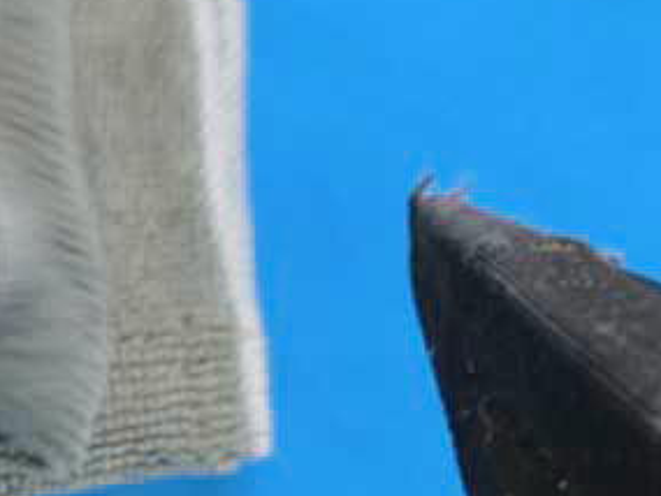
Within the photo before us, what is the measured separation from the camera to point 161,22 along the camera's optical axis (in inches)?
9.28

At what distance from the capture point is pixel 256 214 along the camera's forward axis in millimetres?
246

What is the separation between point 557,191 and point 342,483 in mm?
64

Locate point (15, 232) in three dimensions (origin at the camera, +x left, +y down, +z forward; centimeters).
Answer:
(4.7, -0.2, 21.8)

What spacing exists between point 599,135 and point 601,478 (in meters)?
0.170

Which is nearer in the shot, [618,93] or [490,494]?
[490,494]

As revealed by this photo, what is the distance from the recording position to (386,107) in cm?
25.5

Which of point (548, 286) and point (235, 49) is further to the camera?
point (235, 49)

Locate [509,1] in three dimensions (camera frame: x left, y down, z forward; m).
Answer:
(-0.032, -0.044, 0.264)

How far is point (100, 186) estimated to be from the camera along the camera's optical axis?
0.753 ft

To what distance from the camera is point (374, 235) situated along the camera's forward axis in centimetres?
25.2

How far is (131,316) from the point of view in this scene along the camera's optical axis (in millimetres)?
229

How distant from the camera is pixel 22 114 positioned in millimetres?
221

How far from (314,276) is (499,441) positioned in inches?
4.49

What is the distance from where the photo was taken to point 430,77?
0.258 meters

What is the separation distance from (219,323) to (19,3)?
0.059m

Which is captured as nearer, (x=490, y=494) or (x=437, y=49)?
(x=490, y=494)

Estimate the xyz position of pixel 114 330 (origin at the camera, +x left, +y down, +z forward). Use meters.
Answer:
(0.033, 0.013, 0.228)

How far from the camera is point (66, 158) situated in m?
0.223

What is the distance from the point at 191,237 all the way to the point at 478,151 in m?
0.055
